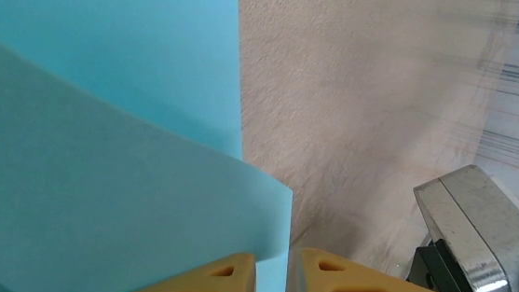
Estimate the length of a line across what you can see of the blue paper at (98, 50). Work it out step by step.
Physical size ≈ 4.5 cm
Opposite edges: (13, 49), (237, 52)
Apparent size = √((237 - 13)² + (52 - 49)²) = 224 px
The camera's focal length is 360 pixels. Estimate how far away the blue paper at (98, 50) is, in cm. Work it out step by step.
Depth = focal length × physical size / apparent size = 360 × 4.5 / 224 = 7.2 cm
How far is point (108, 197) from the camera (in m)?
0.075
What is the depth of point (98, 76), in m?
0.073
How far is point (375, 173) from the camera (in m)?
0.206
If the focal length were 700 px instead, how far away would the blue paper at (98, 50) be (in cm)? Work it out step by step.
Depth = focal length × physical size / apparent size = 700 × 4.5 / 224 = 14.1 cm
